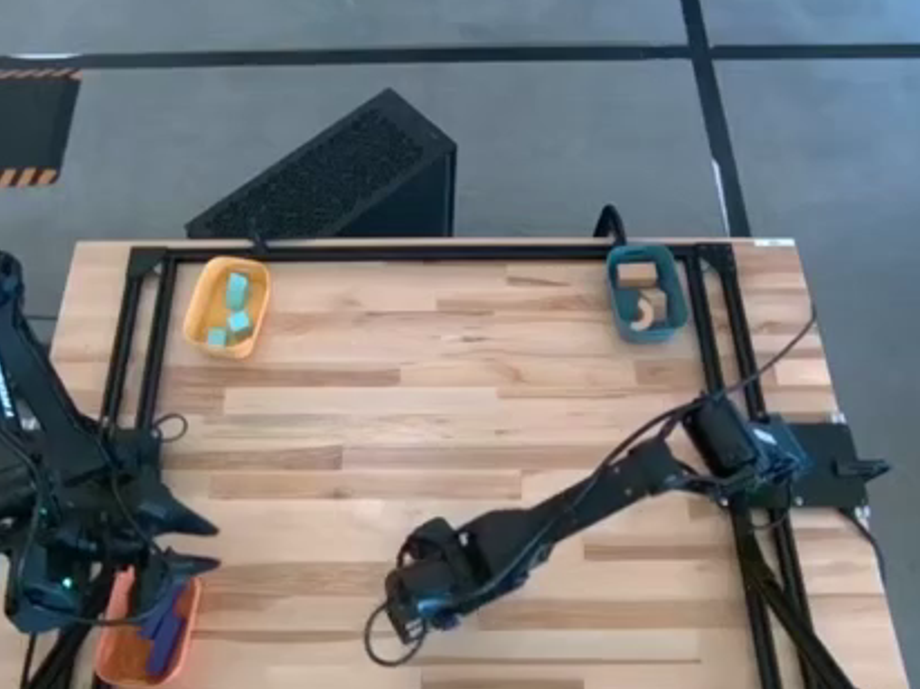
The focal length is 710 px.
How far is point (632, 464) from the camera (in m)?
0.681
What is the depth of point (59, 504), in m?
0.692
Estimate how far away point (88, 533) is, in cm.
73.4
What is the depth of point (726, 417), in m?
0.696
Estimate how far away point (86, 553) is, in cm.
73.6
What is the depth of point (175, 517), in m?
0.818
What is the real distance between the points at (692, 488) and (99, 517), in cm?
60.5
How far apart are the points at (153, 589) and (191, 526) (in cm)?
12.1
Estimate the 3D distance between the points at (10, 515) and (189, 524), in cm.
19.7
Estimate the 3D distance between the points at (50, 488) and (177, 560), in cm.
15.6
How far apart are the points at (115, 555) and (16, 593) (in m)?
0.115
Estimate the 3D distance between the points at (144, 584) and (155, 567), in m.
0.023
